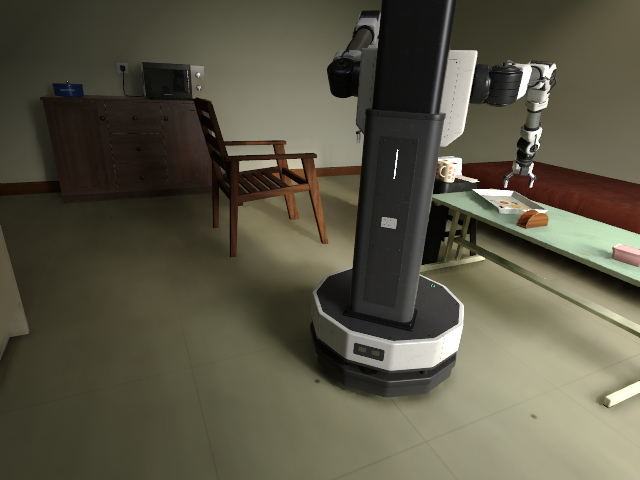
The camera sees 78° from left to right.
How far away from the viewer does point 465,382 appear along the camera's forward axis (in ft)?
4.739

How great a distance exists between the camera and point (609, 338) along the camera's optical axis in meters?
1.748

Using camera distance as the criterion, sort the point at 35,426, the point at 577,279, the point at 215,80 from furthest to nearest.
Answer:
1. the point at 215,80
2. the point at 577,279
3. the point at 35,426

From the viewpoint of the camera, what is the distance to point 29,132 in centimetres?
318.3

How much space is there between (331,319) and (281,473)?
47.1cm

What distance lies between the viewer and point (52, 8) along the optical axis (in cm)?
297.2

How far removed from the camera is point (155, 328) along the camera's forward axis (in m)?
1.662

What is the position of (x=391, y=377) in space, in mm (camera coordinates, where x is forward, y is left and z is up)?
(1291, -234, -451)

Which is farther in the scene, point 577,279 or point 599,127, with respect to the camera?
point 599,127

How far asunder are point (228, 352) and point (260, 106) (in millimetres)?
2934

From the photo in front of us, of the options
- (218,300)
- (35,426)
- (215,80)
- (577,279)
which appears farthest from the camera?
(215,80)

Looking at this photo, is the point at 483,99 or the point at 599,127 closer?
the point at 483,99

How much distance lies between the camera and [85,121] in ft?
9.772

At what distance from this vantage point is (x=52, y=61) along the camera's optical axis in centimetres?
308.3

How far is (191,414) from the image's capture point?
1251mm

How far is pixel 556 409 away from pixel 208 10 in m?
3.731

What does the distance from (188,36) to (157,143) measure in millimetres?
1004

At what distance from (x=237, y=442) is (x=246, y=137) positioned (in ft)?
10.646

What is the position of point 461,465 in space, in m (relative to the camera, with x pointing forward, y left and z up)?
(1.127, -0.405, -0.645)

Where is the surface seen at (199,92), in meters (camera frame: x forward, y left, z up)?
(3.237, 0.990, 1.212)

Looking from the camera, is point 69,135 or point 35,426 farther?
point 69,135

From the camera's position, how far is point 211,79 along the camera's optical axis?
360.8cm

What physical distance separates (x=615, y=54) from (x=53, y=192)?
445.8cm
